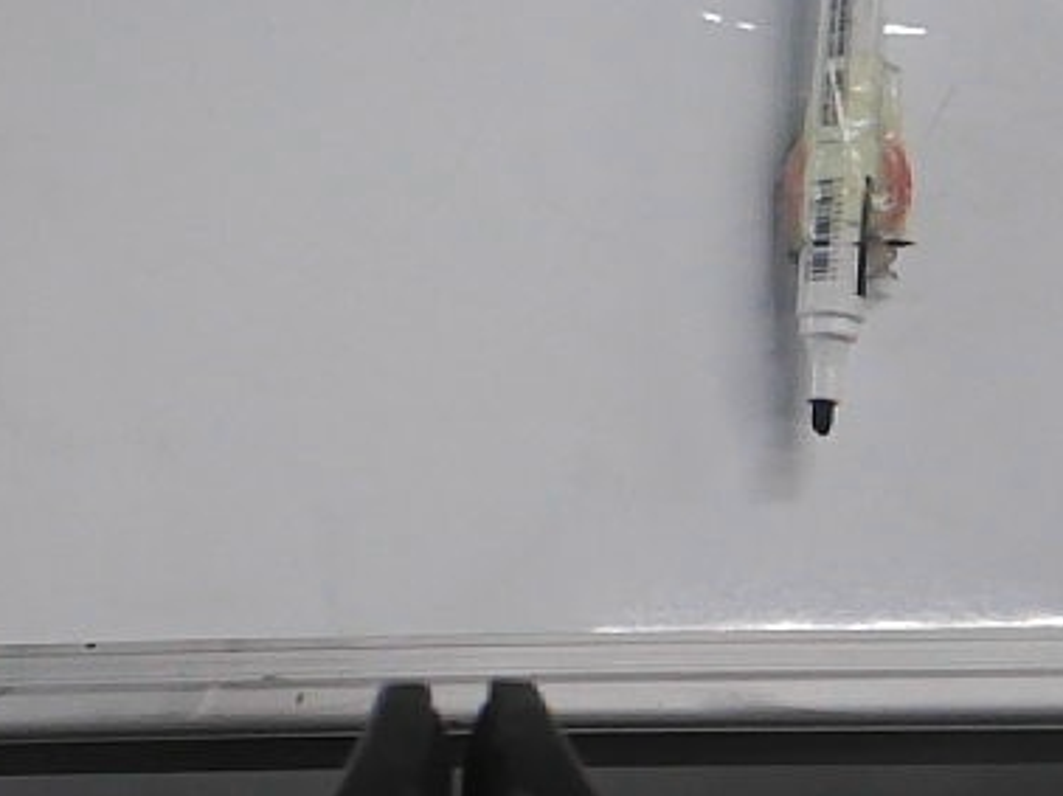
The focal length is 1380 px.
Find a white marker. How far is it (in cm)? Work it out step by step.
Pixel: (853, 198)
Edge pixels: (800, 144), (895, 144)
Size in pixels = 895 − 800 = 95 px
True size ≈ 2.2 cm
Depth = focal length × true size / size in pixels = 1380 × 2.2 / 95 = 32.0 cm
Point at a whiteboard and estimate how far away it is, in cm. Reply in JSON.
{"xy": [147, 206], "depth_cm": 33.7}
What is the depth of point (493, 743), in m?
0.101
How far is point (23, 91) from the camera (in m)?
0.343
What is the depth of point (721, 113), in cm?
34.0
